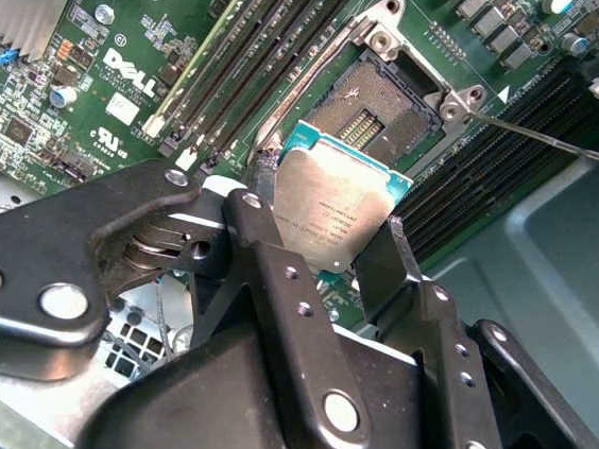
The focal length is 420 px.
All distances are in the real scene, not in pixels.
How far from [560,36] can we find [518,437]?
16.8 centimetres

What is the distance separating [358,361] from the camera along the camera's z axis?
0.275 ft

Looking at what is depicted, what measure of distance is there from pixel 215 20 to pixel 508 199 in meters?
0.170

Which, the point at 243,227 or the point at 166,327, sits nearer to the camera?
the point at 243,227

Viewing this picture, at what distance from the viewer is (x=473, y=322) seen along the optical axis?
0.205m

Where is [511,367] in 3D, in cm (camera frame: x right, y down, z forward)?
(5.2, 3.5, 10.3)

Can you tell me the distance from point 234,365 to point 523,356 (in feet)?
0.262

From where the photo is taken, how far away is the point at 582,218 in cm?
19.7

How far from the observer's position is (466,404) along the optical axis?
7.9 centimetres

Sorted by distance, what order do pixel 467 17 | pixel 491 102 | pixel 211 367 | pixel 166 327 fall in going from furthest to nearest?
pixel 166 327 → pixel 491 102 → pixel 467 17 → pixel 211 367

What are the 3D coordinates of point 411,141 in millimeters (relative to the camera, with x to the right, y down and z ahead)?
(55, -40, 207)

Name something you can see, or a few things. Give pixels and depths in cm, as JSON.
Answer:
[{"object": "cpu", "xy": [337, 196], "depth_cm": 14.2}]

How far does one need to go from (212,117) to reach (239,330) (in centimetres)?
14.6

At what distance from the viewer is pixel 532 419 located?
95mm

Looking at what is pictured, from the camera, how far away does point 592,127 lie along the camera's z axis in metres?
0.202

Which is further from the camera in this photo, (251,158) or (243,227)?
(251,158)

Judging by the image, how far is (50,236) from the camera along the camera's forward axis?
7.0 centimetres

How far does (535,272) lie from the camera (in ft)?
0.640
